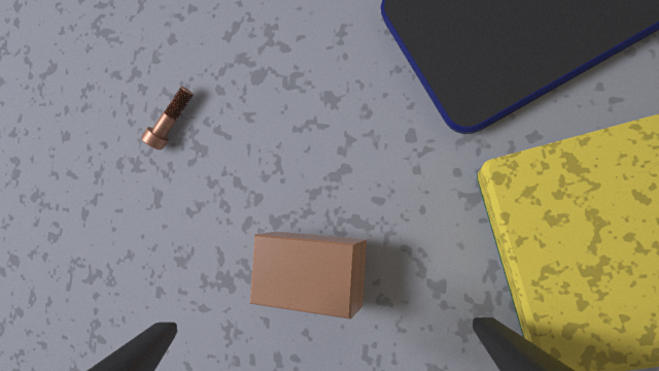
Please report the distance between the lens and the bolt located at <167, 120>. Use cm. Just the number. 21.0
How much deeper does the block located at <309, 273> sit in the image than the surface at <577, 229> in cm? Just the number. 4.0
If I'm looking through this camera, how far away is the surface at <492, 154> in cm? Just the number. 17.0
Along the viewing direction, how far away is the surface at <646, 27> in cm? Just the number. 14.9
What's the z-distance of the surface at <198, 143> from the camera in cm? Just the number. 21.4
